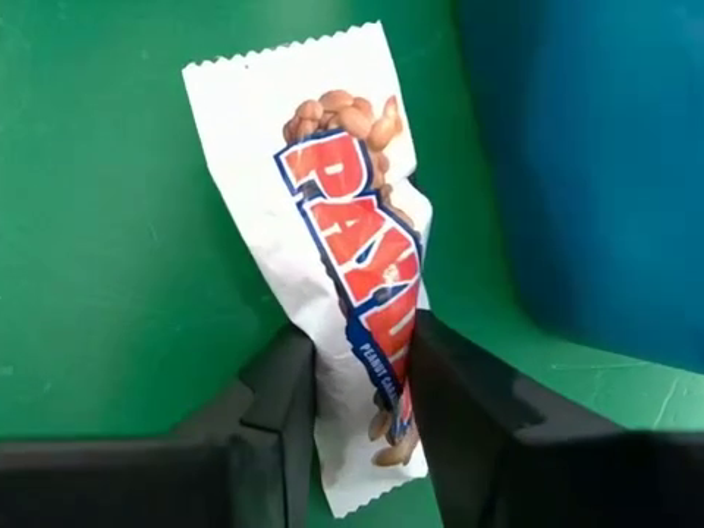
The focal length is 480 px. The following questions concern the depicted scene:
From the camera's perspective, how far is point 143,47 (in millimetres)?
106

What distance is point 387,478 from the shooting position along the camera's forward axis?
11.0 cm

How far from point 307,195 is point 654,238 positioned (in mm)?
65

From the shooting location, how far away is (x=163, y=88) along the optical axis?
0.107 metres

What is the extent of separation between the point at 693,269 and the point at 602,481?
58 millimetres

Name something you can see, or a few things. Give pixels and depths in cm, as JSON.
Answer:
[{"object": "blue tray", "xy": [616, 147], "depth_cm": 9.6}, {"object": "white-wrapped candy", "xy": [324, 220], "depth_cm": 9.4}]

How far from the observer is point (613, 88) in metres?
0.095

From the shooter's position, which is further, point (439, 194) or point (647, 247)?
point (439, 194)

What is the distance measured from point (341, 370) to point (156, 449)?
6.3cm

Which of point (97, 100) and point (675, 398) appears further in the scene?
point (675, 398)

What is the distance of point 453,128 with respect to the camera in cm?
13.0

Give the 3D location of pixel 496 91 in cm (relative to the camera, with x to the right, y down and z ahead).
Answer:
(3.6, -4.4, 12.6)

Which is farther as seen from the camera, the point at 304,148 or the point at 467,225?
the point at 467,225

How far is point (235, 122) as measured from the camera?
0.094m

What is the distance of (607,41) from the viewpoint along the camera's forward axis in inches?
3.74

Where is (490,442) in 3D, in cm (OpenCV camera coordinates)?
(1.8, 2.4, 6.6)

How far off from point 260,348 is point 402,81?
0.255ft

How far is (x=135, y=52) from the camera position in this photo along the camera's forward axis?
10.6 cm
